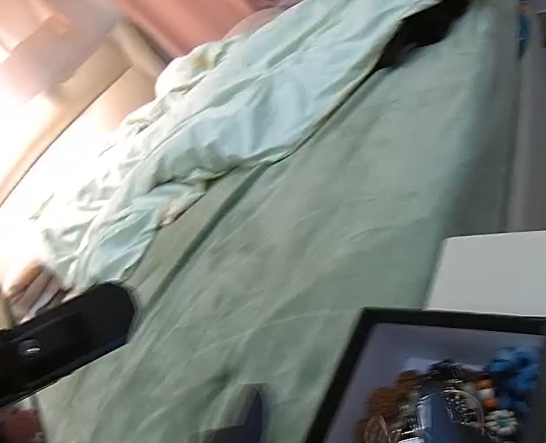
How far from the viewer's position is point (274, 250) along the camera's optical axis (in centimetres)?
43.6

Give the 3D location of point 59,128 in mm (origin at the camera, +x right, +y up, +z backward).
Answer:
(-1128, 519, -1916)

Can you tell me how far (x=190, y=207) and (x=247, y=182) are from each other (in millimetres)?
197

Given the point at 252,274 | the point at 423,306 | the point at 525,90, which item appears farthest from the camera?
the point at 525,90

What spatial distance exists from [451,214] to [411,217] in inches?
1.37

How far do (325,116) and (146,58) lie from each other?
2.002 meters

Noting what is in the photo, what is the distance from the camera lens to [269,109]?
0.702m

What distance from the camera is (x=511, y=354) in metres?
0.159

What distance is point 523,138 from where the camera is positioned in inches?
22.14

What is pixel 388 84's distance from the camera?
1.885 ft

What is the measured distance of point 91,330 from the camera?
11.4 centimetres

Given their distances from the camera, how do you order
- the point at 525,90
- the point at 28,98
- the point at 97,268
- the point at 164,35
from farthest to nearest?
the point at 164,35 > the point at 28,98 > the point at 97,268 > the point at 525,90

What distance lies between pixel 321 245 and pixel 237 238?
0.529 ft

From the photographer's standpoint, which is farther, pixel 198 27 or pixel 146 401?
pixel 198 27

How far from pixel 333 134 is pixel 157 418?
1.371 ft

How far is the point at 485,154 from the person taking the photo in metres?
0.393

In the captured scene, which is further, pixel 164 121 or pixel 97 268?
pixel 164 121

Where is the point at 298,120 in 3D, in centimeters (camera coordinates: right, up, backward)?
(3.6, 16.1, -63.9)

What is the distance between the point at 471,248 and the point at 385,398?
0.420 ft

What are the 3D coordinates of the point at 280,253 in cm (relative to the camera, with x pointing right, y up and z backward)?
(0.8, -3.3, -42.5)

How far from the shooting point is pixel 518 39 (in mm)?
707

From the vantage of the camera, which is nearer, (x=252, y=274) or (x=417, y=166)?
(x=417, y=166)

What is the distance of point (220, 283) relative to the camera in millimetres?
465
